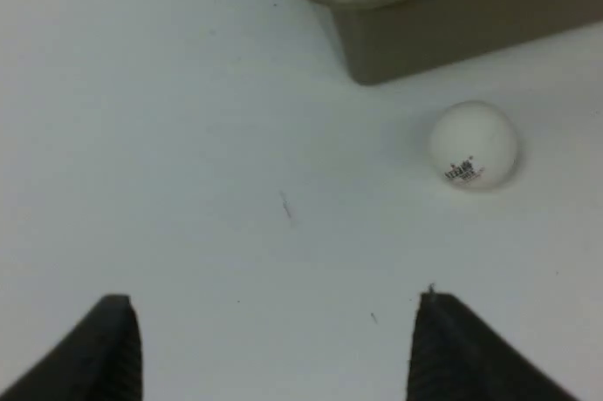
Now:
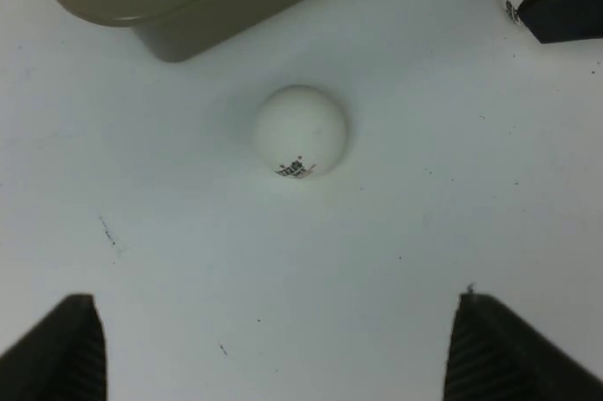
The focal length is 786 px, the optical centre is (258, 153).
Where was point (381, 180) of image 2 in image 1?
[544, 204]
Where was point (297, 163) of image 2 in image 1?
[467, 163]
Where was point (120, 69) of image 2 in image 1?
[320, 85]
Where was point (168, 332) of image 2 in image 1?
[324, 291]
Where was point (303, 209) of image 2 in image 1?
[464, 215]
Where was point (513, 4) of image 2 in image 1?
out of view
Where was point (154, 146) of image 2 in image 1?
[338, 146]
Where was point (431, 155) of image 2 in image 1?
[596, 192]
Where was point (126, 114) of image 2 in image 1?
[318, 119]
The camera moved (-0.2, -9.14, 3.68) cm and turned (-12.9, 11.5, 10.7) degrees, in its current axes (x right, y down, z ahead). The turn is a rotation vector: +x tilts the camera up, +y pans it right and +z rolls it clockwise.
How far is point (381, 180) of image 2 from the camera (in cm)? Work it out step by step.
In image 1: (544, 204)
Lens distortion: small
Without the rotation = (544, 204) rotated by (12.9, -11.5, -10.7) degrees = (367, -10)
Parallax in y = -10 − 180 = -190 px
Pixels from centre = -10 − 153 = -163 px
Depth = (focal length × move down − pixels from centre × move ahead) / parallax = (786 × (-9.14) − (-163) × 3.68) / (-190) = (-7184.04 − (-599.84)) / (-190) = -6584.2 / (-190) = 34.7 cm
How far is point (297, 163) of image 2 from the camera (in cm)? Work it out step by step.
In image 1: (467, 163)
Lens distortion: small
Without the rotation = (467, 163) rotated by (12.9, -11.5, -10.7) degrees = (290, -38)
Parallax in y = -38 − 163 = -201 px
Pixels from centre = -38 − 153 = -191 px
Depth = (focal length × move down − pixels from centre × move ahead) / parallax = (786 × (-9.14) − (-191) × 3.68) / (-201) = (-7184.04 − (-702.88)) / (-201) = -6481.16 / (-201) = 32.2 cm
